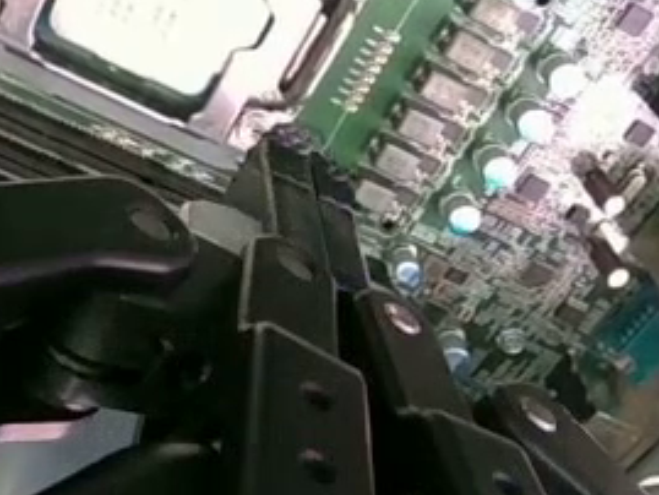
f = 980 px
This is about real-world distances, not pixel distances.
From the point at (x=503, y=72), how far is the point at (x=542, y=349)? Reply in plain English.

The real-world distance between the point at (x=503, y=72) and the point at (x=542, y=349) is approximately 8.5cm.

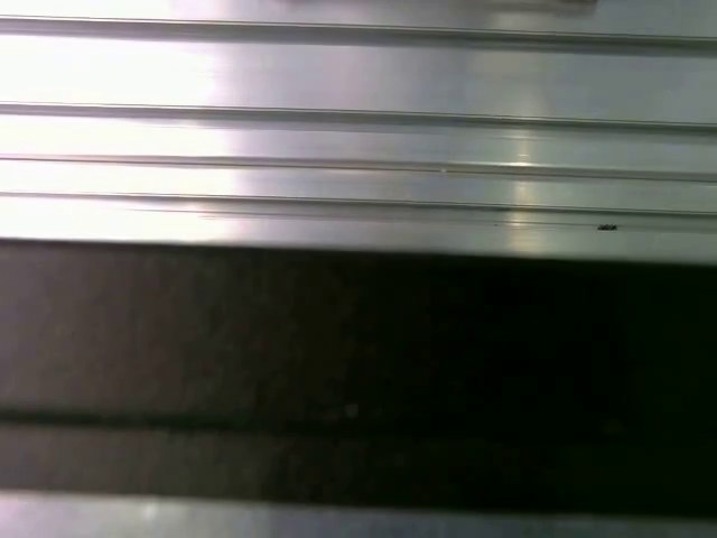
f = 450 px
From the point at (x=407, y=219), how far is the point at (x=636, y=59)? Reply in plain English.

The real-world distance between the point at (x=407, y=219) and the point at (x=636, y=59) is approximately 12.6cm.

